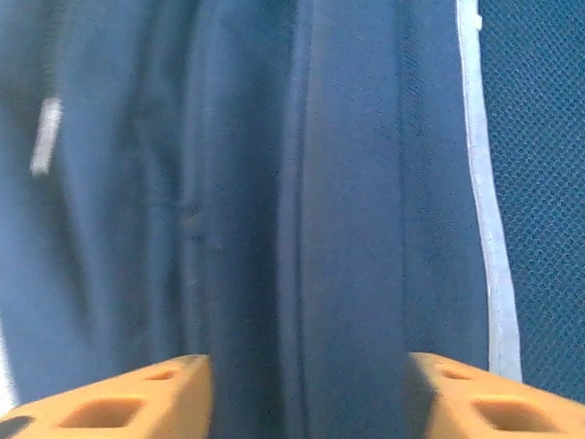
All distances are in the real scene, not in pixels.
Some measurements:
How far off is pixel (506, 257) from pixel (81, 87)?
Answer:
12.7 cm
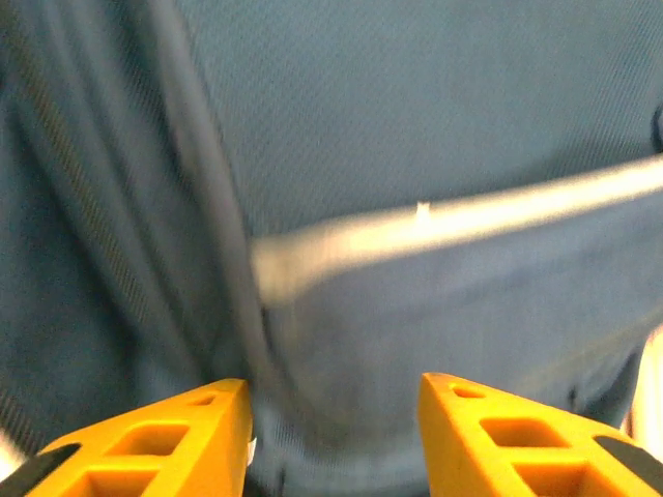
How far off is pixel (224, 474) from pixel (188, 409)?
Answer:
1.4 cm
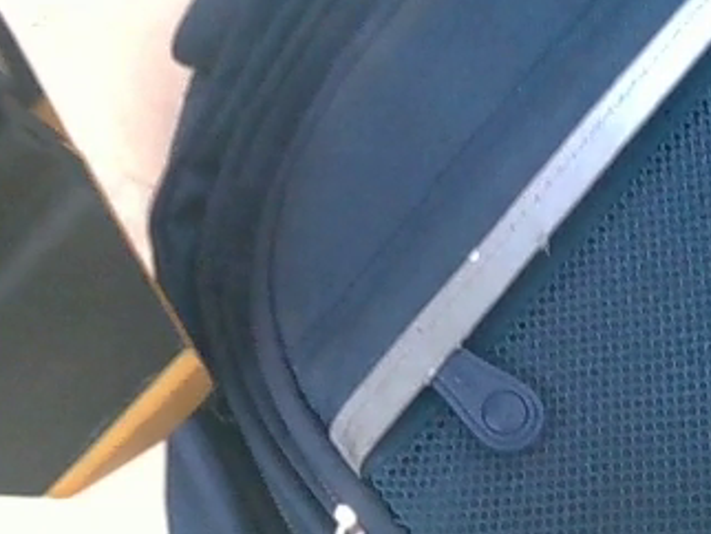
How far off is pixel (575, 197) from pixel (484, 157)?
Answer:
2.1 cm
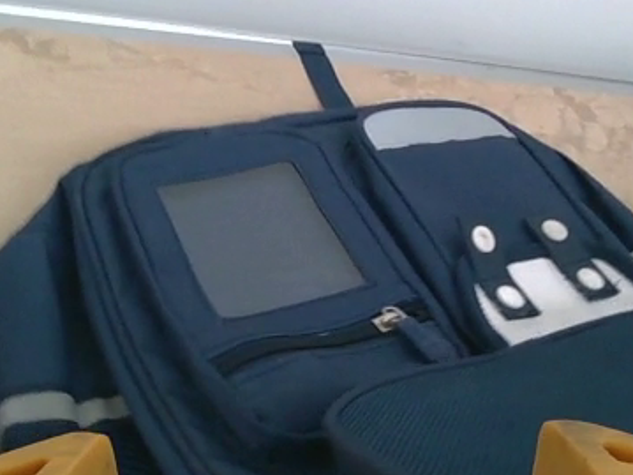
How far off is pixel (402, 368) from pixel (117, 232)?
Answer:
13.6 cm
